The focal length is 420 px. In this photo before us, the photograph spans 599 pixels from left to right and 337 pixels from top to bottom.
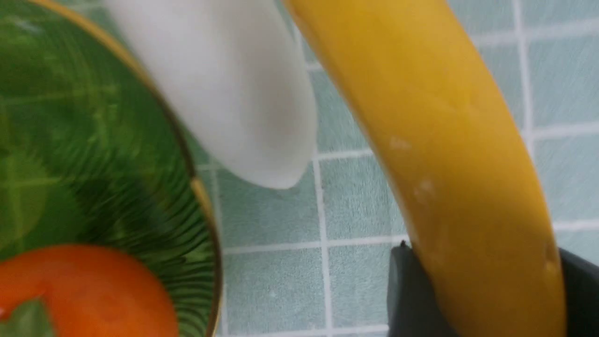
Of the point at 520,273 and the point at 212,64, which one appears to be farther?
the point at 212,64

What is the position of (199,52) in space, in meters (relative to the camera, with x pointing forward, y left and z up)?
(0.145, 0.037, 0.042)

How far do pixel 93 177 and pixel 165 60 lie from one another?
0.272ft

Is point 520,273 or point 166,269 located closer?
point 520,273

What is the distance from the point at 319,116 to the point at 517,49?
92 mm

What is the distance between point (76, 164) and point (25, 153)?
26mm

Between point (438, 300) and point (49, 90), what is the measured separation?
0.605 ft

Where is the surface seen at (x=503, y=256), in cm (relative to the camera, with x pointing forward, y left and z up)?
(7.7, -3.5, -1.5)

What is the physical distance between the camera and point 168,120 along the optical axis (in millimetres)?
176

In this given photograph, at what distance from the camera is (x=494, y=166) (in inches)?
2.90

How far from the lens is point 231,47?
0.478 feet

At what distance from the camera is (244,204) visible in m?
0.199

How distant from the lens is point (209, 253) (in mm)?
178

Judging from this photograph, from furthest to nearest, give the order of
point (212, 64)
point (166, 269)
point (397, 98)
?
1. point (166, 269)
2. point (212, 64)
3. point (397, 98)

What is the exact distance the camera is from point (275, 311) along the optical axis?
0.198m

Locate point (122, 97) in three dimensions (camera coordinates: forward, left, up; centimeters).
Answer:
(18.1, 7.9, 3.3)

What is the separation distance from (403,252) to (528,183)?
35 mm

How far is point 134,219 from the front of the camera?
0.643 feet

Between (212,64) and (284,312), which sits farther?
(284,312)

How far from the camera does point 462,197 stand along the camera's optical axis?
2.97 inches

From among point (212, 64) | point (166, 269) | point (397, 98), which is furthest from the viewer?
point (166, 269)

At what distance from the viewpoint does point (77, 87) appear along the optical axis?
7.25 inches

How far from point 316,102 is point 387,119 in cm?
12.3
